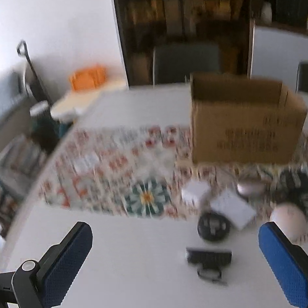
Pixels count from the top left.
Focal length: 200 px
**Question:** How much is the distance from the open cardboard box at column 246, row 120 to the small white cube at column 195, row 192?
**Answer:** Approx. 16 cm.

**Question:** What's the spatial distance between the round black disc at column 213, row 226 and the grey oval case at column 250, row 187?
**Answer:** Approx. 11 cm.

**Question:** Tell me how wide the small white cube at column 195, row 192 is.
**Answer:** Approx. 5 cm.

